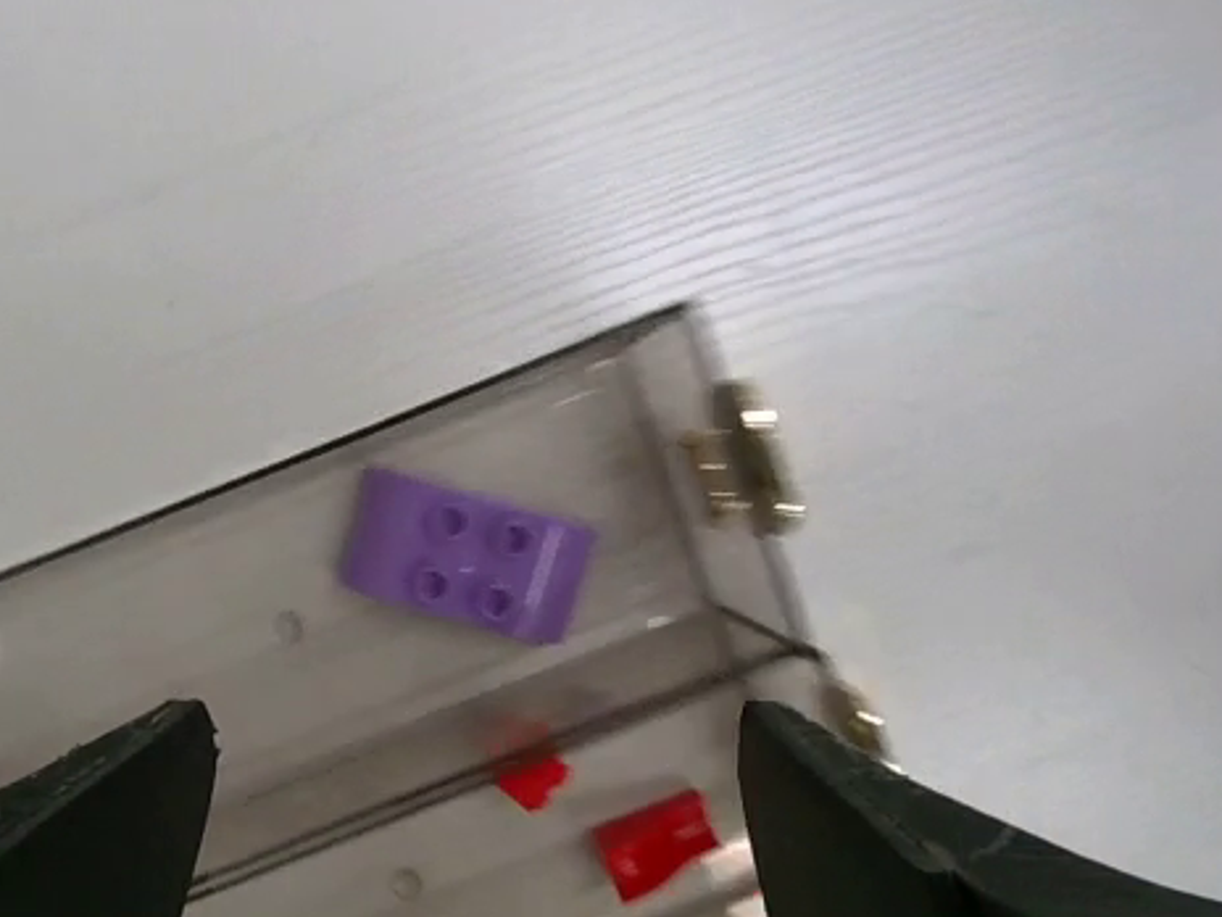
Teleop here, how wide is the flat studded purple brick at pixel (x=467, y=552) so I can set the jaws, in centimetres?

3.2 cm.

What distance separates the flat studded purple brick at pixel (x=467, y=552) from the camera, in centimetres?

25.3 cm.

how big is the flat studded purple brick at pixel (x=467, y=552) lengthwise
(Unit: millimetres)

60 mm.

